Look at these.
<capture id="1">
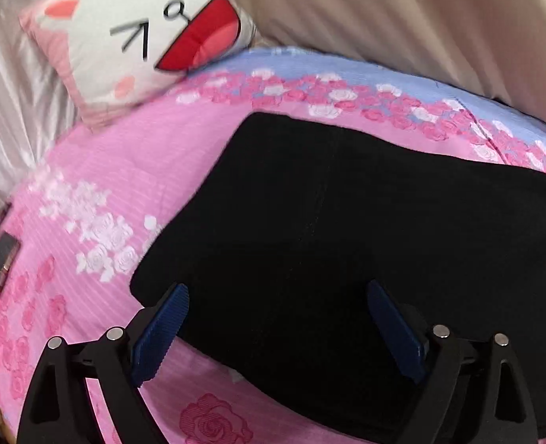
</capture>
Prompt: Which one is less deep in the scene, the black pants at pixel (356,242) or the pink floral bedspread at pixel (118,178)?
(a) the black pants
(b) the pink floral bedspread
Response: a

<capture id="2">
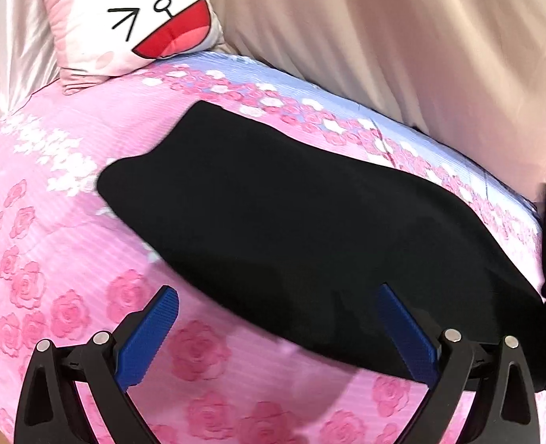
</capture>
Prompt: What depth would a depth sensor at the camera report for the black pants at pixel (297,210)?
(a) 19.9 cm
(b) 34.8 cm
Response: a

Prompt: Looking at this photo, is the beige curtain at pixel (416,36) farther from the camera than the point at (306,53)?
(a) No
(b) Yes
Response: a

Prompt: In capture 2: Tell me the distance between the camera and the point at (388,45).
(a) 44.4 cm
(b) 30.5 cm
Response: b

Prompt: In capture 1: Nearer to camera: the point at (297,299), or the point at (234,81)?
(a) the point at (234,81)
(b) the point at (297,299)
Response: b

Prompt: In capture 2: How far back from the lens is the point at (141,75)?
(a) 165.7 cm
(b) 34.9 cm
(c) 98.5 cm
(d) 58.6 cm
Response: b

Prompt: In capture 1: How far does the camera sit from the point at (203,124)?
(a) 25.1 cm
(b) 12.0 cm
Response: a

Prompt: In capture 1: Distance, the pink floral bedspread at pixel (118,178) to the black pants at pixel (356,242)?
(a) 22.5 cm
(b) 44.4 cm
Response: a

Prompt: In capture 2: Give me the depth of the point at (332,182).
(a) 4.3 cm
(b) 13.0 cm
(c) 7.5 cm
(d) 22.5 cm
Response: d

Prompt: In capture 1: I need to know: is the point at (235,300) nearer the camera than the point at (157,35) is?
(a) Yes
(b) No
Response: a

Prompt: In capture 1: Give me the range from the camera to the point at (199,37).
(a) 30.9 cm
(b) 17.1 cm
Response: a

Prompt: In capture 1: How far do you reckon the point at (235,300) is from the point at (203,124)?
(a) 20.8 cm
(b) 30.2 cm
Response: a

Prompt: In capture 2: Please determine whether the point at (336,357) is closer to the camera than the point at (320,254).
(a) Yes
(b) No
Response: a

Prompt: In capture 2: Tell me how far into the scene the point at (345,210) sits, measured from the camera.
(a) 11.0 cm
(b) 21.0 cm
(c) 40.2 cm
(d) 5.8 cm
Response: b

